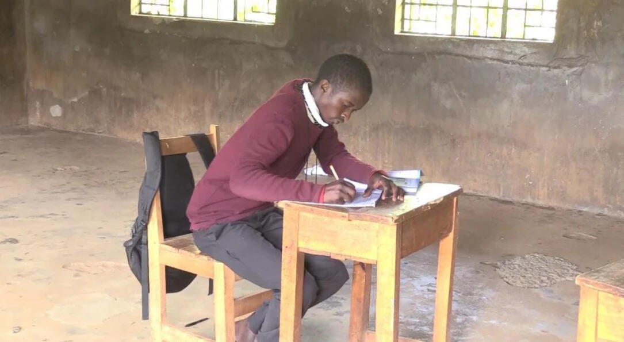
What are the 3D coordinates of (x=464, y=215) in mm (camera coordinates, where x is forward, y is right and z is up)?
(5430, 1046, -307)

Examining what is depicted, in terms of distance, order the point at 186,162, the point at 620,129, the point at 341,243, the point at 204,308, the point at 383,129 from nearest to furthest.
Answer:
the point at 341,243
the point at 186,162
the point at 204,308
the point at 620,129
the point at 383,129

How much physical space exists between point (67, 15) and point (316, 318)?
5.84 meters

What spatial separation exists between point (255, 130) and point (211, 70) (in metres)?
4.88

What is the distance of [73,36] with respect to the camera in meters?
8.23

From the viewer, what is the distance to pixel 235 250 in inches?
105

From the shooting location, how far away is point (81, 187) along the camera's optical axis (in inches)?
231

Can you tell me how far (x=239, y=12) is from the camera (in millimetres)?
7301

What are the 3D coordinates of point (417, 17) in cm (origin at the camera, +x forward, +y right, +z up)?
(635, 84, 123)

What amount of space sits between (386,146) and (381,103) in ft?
1.18

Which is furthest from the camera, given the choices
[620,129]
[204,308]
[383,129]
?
[383,129]

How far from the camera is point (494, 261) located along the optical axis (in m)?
4.43

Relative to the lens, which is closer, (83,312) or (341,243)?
(341,243)

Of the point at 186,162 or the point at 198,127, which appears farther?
the point at 198,127

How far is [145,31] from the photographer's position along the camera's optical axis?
7.71 m

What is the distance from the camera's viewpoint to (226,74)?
7.29m

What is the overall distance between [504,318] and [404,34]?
3.21 m

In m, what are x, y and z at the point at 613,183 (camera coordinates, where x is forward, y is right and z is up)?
(5.59, 2.12, -0.09)

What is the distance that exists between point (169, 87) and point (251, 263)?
5297mm

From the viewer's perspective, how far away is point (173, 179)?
117 inches

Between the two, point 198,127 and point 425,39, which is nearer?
point 425,39

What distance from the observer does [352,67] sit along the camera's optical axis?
265cm

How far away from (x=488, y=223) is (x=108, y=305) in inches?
106
